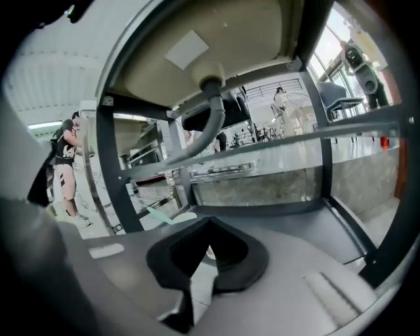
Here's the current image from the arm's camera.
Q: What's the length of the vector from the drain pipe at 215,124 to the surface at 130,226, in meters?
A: Approximately 0.407 m.
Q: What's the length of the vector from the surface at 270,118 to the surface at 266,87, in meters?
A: Approximately 1.845 m.
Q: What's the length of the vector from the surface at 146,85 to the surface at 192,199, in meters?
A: Approximately 0.551 m.
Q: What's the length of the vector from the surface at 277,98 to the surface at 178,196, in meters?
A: Approximately 2.962 m.
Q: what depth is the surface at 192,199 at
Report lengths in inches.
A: The camera is 21.9 in from the surface at 192,199.
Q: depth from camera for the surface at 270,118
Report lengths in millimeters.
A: The camera is 4797 mm from the surface at 270,118.
